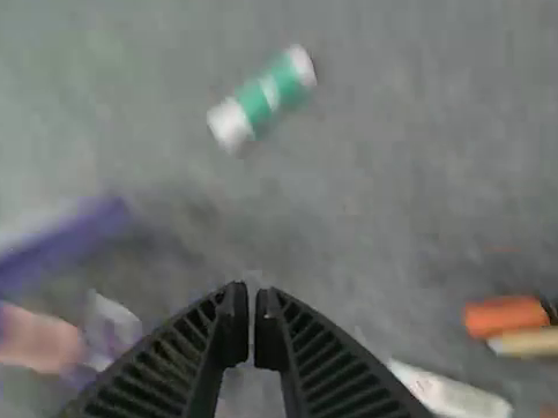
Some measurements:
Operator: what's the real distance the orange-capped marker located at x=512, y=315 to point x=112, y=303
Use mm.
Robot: 219
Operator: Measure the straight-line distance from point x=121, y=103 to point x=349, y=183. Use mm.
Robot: 169
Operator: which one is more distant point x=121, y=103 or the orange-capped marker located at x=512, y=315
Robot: point x=121, y=103
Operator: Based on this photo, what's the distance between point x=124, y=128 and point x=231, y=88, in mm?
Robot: 77
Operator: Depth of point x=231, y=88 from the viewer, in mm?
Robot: 355
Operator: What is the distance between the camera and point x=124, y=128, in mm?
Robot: 354
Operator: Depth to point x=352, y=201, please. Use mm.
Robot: 308
